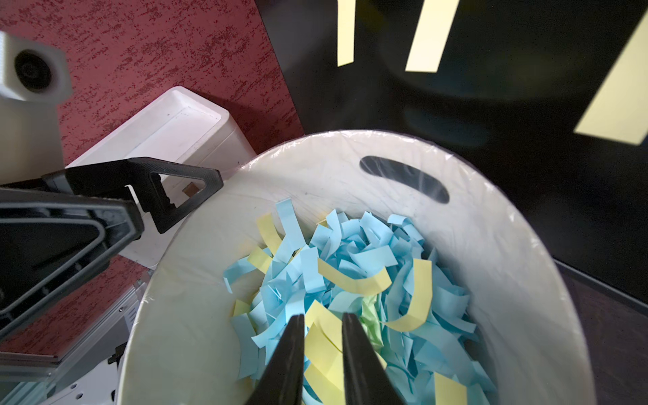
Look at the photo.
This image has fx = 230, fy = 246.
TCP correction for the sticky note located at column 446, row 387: right by 8.2 centimeters, down by 8.1 centimeters
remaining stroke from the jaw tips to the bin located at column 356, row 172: 16.9 centimeters
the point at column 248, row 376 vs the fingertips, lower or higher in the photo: lower
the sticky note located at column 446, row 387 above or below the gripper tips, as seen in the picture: below
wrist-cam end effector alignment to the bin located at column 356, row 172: right by 3.7 centimeters, up by 0.2 centimeters
